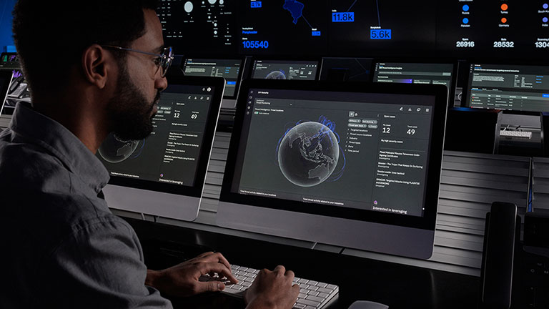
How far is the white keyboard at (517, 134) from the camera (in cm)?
269.5
